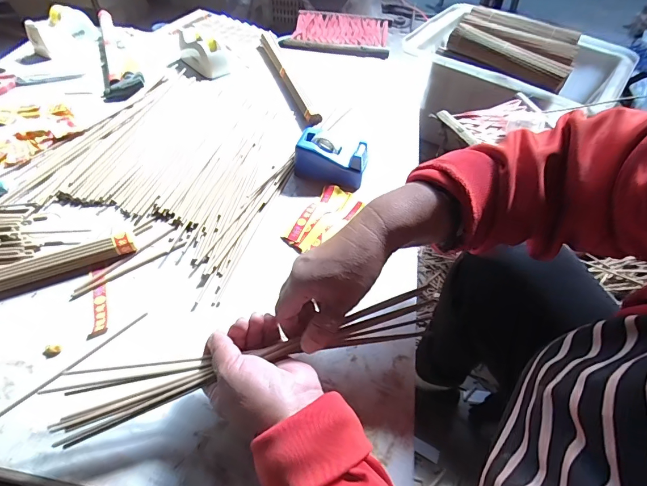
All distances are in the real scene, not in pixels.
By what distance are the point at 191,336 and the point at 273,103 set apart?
0.444m

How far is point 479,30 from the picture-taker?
3.387 ft

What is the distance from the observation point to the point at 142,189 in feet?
1.627

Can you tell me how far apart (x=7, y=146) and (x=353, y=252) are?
567mm

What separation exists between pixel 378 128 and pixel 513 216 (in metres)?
1.028

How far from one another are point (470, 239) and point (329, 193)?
0.794 feet

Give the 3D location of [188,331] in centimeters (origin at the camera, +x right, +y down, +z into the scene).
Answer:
(-14.0, 9.2, 38.5)

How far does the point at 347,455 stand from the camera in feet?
0.806

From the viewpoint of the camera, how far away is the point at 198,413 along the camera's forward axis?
335mm

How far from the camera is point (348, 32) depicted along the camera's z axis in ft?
3.897

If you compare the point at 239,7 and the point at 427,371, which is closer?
the point at 427,371

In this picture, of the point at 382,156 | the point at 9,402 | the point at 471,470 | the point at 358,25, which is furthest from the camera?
the point at 382,156

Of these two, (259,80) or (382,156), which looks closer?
(259,80)

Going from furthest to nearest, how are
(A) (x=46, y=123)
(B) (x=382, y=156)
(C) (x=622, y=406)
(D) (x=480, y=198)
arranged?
(B) (x=382, y=156), (A) (x=46, y=123), (D) (x=480, y=198), (C) (x=622, y=406)

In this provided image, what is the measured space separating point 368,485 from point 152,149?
1.665 ft

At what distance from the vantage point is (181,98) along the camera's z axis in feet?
2.098

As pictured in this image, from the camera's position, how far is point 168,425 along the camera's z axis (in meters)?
0.328

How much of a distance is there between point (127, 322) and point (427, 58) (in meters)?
1.018

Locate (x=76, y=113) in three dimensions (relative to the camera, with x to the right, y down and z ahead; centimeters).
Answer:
(-40.2, -21.1, 60.5)

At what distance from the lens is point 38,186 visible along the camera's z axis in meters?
0.502

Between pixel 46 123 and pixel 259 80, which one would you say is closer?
pixel 46 123

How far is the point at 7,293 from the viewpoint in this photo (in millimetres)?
396

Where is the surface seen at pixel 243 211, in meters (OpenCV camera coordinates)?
(-0.104, -0.041, 0.481)
